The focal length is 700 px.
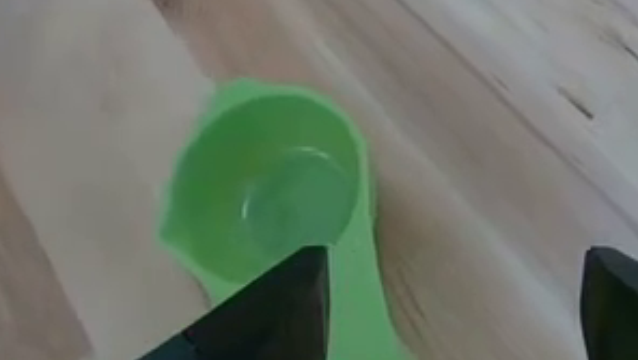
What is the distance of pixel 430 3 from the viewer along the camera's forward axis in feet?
0.86

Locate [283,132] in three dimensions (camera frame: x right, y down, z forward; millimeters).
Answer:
(-11, -16, 239)

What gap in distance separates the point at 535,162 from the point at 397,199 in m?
0.05

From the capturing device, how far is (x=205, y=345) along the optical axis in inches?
2.94

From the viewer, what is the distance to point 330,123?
226 mm

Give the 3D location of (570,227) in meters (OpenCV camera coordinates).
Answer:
(0.080, 0.015, 0.216)

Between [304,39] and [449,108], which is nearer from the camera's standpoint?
[449,108]

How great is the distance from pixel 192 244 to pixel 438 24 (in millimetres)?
120

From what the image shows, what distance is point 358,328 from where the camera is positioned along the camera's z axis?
0.20 m

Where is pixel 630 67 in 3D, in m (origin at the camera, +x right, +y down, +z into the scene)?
(0.106, -0.038, 0.228)

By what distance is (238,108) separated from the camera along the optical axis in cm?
23.1

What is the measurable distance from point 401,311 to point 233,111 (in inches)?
3.32

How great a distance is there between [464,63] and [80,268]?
0.16 metres

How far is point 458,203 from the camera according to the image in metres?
0.23

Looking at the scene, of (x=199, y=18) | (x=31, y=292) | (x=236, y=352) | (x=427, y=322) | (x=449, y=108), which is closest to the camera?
(x=236, y=352)

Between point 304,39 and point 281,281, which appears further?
point 304,39

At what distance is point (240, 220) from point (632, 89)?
14.1 centimetres

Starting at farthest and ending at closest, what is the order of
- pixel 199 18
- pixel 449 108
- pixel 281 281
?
pixel 199 18 → pixel 449 108 → pixel 281 281

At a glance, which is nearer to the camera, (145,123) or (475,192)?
(475,192)

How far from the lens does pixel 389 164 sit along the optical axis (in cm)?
24.4

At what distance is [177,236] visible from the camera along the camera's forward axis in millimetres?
224

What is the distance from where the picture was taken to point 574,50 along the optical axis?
0.24m

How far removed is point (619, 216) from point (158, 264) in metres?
0.16
